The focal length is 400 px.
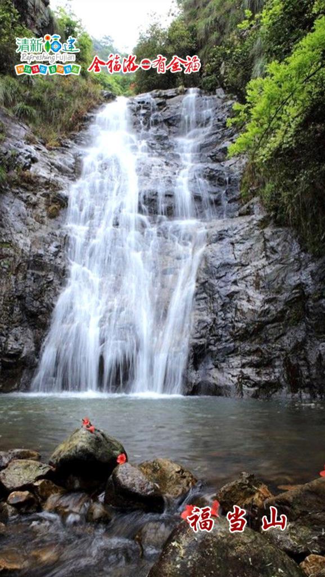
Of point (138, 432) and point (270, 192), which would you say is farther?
point (270, 192)

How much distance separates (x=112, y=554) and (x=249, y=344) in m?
6.90

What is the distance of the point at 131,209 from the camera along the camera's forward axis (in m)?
13.9

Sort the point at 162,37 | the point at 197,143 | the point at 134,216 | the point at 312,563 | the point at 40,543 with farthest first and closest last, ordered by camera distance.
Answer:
the point at 162,37
the point at 197,143
the point at 134,216
the point at 40,543
the point at 312,563

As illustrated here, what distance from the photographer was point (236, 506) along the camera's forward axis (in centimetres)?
290

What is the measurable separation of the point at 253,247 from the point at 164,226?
3.74m

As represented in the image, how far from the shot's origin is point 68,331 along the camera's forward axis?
10.6m

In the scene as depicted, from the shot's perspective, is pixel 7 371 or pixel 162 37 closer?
pixel 7 371

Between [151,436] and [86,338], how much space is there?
17.6 feet

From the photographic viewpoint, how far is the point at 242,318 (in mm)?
9547

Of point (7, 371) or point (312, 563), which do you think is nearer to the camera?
point (312, 563)

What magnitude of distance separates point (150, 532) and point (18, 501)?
116 centimetres

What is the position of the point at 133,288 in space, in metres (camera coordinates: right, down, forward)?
(-0.84, 0.00, 11.55)

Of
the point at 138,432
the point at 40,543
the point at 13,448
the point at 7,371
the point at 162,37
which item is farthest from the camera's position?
the point at 162,37

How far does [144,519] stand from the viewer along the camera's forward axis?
124 inches

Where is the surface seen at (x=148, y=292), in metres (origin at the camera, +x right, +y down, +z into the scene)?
(-0.39, 0.13, 11.38)

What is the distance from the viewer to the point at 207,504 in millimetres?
3256

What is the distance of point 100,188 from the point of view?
580 inches

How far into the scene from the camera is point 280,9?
23.8 ft

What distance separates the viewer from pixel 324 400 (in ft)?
26.4

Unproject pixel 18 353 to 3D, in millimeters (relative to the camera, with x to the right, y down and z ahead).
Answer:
(-3695, 1671, 10211)

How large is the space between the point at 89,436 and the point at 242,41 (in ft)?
64.7

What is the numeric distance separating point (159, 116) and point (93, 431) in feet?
60.4
